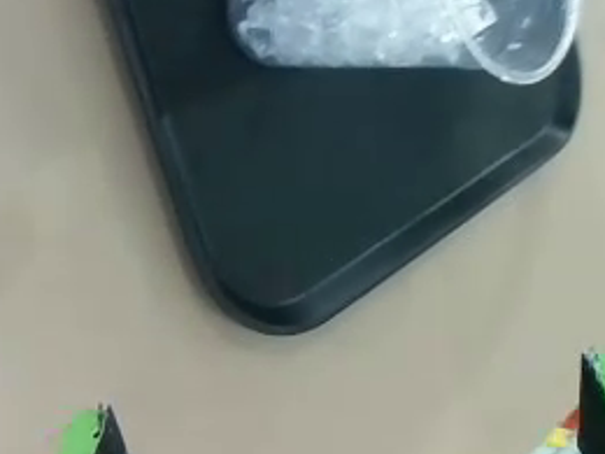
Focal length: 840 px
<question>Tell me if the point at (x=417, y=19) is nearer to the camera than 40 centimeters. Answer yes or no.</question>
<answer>yes</answer>
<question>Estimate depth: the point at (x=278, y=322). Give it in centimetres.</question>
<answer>41</answer>
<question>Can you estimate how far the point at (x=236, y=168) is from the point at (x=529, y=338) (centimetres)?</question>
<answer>28</answer>
